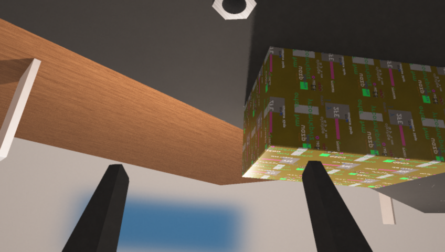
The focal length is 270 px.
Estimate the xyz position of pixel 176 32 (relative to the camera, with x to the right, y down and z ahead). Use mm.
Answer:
(-38, -78, 230)

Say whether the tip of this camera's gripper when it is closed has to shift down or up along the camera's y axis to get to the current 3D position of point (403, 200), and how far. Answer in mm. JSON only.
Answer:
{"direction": "down", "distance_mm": 248}

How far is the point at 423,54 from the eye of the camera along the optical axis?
0.236 m

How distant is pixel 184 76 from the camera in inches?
11.60

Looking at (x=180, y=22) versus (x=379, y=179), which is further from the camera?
(x=379, y=179)

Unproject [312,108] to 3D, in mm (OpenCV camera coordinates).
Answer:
(72, -14, 220)

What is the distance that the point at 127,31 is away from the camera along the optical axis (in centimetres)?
23.3

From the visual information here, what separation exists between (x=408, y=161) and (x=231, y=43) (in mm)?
174

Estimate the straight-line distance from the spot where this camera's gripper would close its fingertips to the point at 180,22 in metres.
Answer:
0.138

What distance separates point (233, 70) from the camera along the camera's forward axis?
10.95 inches

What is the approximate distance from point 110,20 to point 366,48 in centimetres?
21.4

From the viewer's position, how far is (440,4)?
0.612 feet

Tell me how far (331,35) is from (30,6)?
23.9 cm

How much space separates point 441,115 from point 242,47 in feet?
0.581

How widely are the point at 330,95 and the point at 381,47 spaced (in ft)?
0.200

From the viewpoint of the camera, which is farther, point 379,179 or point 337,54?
point 379,179

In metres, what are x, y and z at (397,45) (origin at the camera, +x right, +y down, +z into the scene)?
(0.144, -0.067, 0.227)

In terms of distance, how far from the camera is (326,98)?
22.5cm

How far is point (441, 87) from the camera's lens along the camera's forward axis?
0.241m

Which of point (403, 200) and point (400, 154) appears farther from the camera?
point (403, 200)

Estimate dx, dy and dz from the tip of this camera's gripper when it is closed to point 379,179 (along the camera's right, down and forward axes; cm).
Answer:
(16.7, 3.4, 15.3)

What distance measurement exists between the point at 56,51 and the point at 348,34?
2028 mm

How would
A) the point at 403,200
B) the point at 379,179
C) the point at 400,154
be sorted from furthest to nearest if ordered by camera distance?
the point at 403,200
the point at 379,179
the point at 400,154

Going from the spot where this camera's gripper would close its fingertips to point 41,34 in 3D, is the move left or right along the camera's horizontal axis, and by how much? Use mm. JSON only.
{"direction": "left", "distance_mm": 157}

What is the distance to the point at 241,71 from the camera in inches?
10.98

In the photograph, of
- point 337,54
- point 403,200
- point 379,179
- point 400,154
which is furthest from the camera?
point 403,200

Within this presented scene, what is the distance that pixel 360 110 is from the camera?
224 mm
